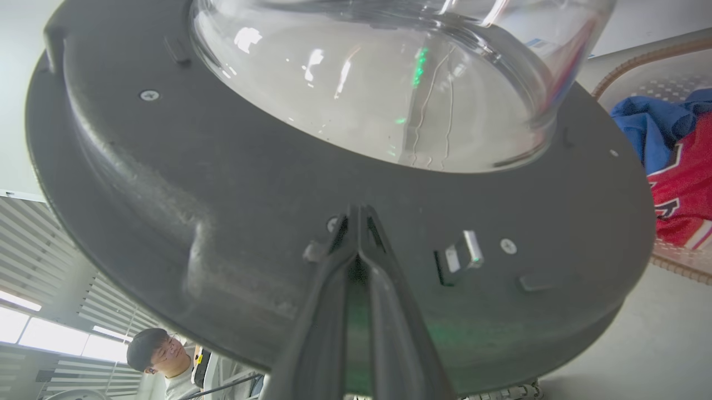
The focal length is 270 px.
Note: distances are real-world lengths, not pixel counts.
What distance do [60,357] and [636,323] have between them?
387.5cm

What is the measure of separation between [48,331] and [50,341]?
102 millimetres

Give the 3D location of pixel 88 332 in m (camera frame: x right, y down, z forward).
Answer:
(-2.607, 1.342, 2.593)

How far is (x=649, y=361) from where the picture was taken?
0.38m

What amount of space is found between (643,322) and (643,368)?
0.227ft

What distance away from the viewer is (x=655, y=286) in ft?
1.29

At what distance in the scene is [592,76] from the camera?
0.52m

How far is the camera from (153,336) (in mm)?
1195

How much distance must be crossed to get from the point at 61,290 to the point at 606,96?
3.67 metres

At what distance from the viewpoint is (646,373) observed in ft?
1.27

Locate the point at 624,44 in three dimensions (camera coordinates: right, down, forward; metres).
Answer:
(0.462, -0.260, 0.439)

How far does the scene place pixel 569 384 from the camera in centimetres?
48.9

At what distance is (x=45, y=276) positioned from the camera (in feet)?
7.11

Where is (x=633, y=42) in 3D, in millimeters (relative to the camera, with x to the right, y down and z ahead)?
(467, -257, 427)

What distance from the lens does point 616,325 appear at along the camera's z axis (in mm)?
437

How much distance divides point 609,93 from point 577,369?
488 millimetres

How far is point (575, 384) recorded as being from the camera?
482 mm
